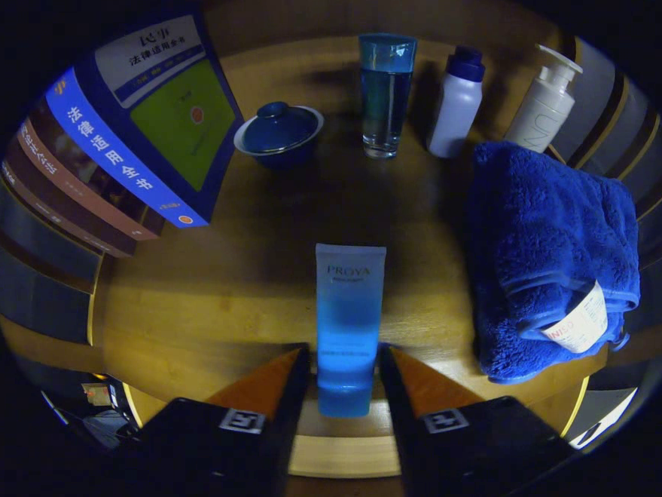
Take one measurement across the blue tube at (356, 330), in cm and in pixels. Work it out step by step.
True size ≈ 3.4 cm
Opposite edges: (316, 330), (379, 330)
Apparent size = 379 - 316 = 63 px
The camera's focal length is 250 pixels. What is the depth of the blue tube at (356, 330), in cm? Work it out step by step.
Distance from the camera = focal length · true size / apparent size = 250 · 3.4 / 63 = 13.5 cm
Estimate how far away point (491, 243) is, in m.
0.12
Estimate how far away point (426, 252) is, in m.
0.17
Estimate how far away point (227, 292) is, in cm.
17.0
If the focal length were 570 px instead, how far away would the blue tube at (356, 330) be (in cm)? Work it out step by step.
Distance from the camera = focal length · true size / apparent size = 570 · 3.4 / 63 = 30.8 cm
